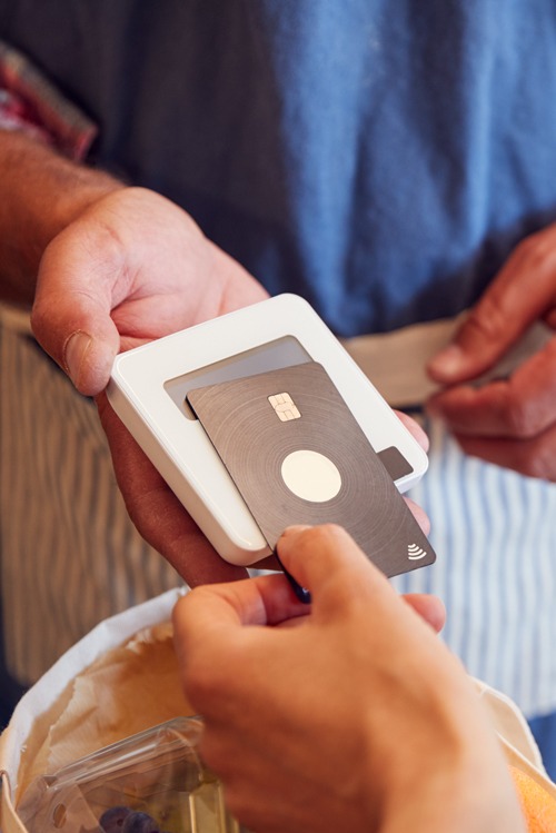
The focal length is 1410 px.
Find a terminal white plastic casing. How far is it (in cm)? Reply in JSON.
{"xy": [189, 435], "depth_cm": 50.6}
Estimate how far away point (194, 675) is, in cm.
41.6
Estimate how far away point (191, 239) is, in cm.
61.0
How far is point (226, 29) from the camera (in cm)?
60.2
